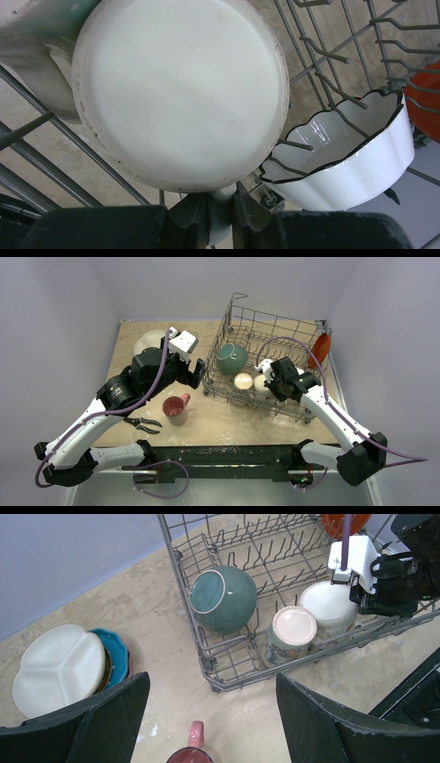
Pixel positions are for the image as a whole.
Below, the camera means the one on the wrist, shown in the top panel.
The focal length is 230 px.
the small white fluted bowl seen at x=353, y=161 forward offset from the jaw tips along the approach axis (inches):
0.4
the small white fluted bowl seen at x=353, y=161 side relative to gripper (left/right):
right
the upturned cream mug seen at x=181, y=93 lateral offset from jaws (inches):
left by 0.7
